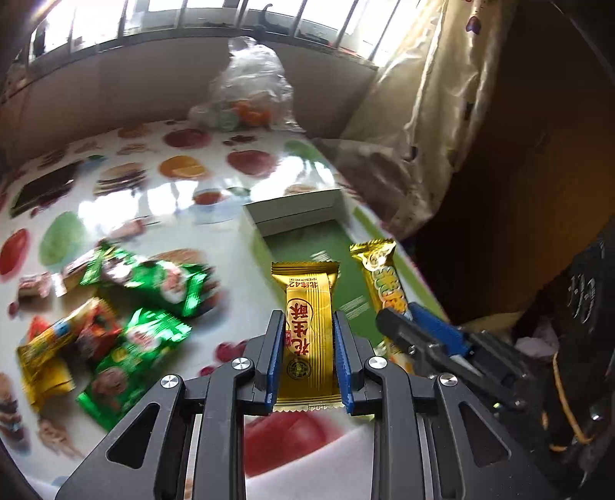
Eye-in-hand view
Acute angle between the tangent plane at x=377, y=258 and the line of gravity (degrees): 53
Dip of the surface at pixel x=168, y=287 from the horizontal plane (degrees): 15
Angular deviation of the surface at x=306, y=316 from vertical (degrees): 72
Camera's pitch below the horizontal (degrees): 48
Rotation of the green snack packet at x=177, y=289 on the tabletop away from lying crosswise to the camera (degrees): 1
